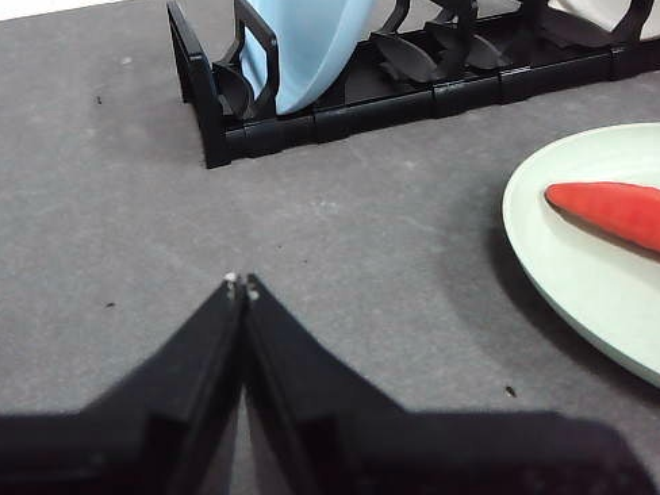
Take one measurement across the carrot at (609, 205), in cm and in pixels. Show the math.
Actual span ≈ 2.4 cm
Endpoints: (602, 228), (617, 182)
Span in the image = sqrt((617 - 602)^2 + (228 - 182)^2) = 48 px
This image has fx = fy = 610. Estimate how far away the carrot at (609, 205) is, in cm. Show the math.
Depth = focal length * actual span / span in the image = 610 * 2.4 / 48 = 30.5 cm
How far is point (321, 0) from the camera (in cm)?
41.5
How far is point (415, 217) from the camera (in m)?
0.338
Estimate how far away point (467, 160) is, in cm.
38.0
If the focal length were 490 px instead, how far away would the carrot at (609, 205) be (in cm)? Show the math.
Depth = focal length * actual span / span in the image = 490 * 2.4 / 48 = 24.5 cm
